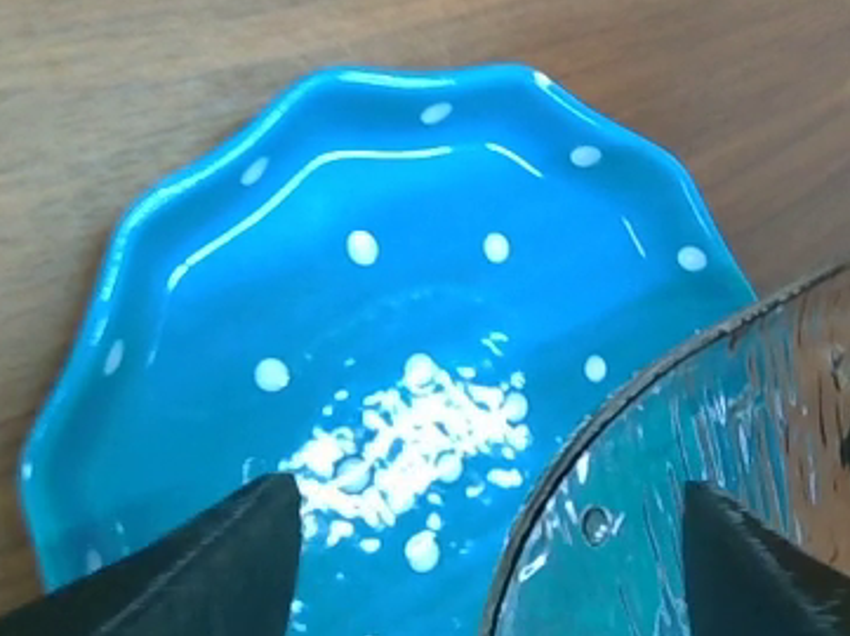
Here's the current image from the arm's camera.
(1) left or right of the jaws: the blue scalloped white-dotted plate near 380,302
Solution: Left, that's it.
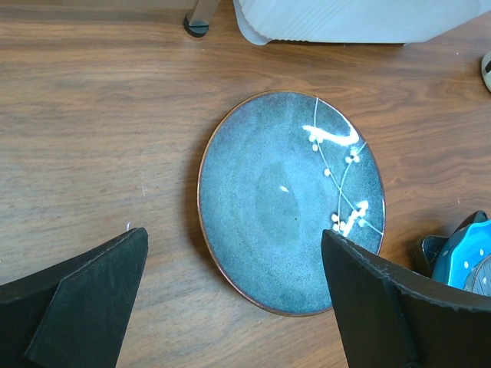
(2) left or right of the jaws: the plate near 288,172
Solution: Right, that's it.
